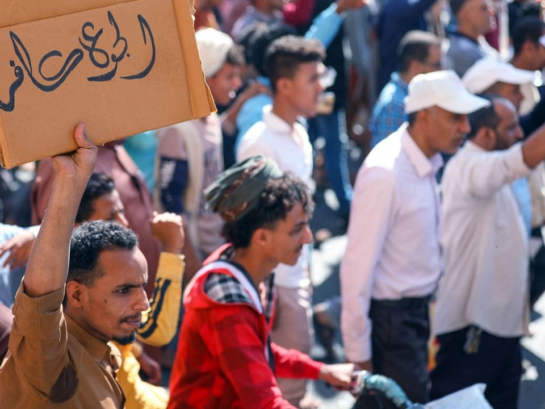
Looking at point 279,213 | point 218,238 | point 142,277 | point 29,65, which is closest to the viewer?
point 29,65

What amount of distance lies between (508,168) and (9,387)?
113 inches

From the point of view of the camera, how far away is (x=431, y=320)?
489 cm

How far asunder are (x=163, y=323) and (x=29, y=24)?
171cm

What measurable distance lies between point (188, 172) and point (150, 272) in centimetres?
88

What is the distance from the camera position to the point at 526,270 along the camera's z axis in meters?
4.67

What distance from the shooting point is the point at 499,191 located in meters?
4.58

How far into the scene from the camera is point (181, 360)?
3010 mm

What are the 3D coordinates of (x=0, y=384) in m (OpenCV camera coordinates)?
(-0.74, 0.49, 2.23)

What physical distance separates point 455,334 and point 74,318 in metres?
2.79

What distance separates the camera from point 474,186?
14.5 feet

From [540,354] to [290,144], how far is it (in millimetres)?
2359

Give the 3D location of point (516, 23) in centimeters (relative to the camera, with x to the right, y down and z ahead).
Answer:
(213, -159, 738)

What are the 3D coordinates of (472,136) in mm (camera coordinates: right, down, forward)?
(1110, -377, 4675)

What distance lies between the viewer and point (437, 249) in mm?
4194

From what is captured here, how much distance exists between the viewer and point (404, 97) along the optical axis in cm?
582

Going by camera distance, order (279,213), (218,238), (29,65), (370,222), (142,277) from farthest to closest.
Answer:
(218,238)
(370,222)
(279,213)
(142,277)
(29,65)

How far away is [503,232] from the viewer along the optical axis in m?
4.57

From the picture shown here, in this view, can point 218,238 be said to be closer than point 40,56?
No

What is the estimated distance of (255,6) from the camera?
7660mm

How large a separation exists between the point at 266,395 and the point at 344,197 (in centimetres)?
490

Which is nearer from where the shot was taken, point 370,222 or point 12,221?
point 370,222

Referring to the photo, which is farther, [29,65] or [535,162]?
[535,162]
